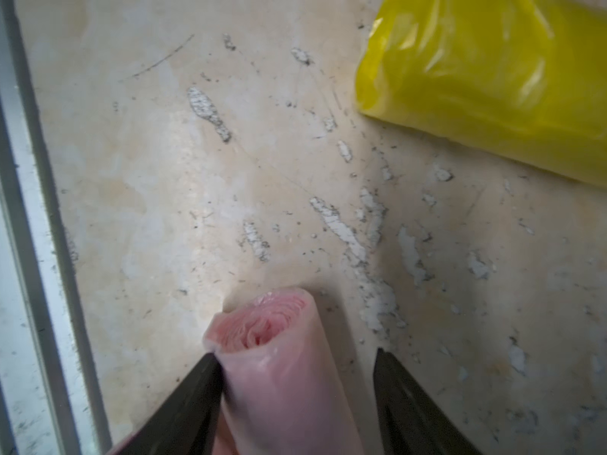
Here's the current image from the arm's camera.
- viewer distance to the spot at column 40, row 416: 12.2 cm
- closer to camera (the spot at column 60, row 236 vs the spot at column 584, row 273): the spot at column 60, row 236
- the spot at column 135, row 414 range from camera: 12.7 cm
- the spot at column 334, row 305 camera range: 13.0 cm
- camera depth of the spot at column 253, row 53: 11.4 cm
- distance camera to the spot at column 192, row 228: 11.9 cm
